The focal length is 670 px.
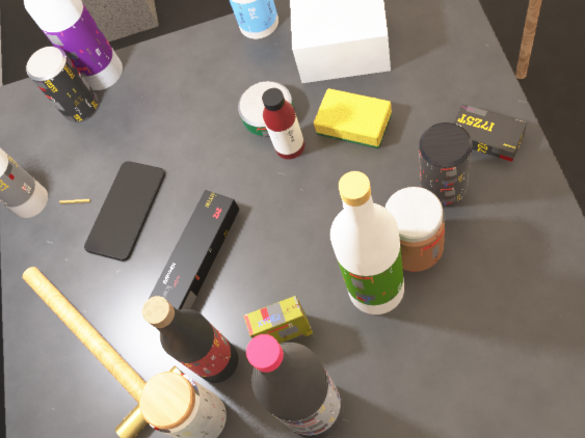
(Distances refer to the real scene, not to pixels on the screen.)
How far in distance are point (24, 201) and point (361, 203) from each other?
2.003 feet

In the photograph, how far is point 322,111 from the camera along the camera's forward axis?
101.5cm

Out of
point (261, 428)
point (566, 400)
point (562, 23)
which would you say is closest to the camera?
point (566, 400)

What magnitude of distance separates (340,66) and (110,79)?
1.299 ft

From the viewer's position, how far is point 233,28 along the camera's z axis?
3.810 ft

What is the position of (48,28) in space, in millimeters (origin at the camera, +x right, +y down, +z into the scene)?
(-370, -289, 1019)

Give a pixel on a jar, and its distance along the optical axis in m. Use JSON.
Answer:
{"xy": [182, 408], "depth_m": 0.753}

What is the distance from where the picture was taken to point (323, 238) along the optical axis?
0.963m

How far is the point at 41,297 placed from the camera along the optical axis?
38.73 inches

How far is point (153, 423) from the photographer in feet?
2.464

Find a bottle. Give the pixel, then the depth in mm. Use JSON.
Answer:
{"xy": [367, 248], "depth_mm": 720}

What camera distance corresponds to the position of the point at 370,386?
33.96 inches

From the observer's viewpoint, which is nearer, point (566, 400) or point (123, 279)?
point (566, 400)

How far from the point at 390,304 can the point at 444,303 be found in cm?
7.5

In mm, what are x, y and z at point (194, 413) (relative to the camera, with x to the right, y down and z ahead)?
(-111, 222, 767)

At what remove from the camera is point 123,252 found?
3.291ft

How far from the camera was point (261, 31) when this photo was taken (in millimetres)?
1127

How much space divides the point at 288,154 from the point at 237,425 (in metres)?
0.397
